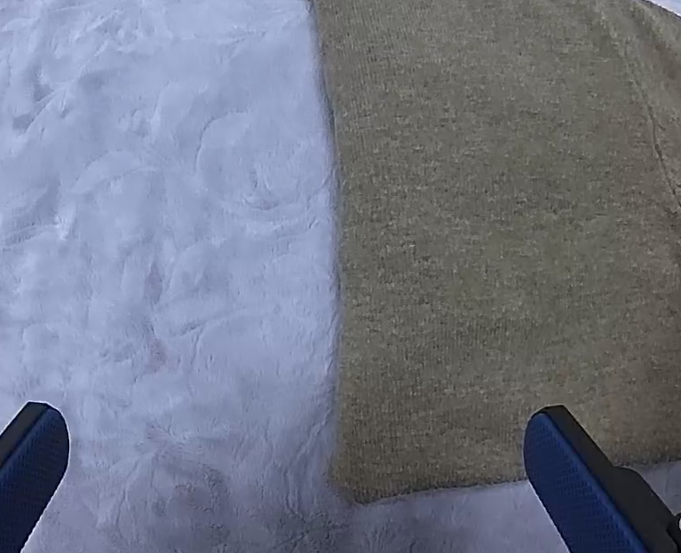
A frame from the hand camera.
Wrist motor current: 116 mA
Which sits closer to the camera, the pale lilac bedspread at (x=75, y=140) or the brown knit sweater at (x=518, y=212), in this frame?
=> brown knit sweater
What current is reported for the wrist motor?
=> 116 mA
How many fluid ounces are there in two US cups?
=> There are 16 US fluid ounces in two US cups.
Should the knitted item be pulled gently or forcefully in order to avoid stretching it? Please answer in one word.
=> Gently
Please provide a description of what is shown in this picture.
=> An olive-brown knitted item lies on a pale, plush covering, with two dark blue gripper fingers visible at the bottom of the view.
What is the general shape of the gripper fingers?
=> The gripper fingers are elongated with blunt tips.
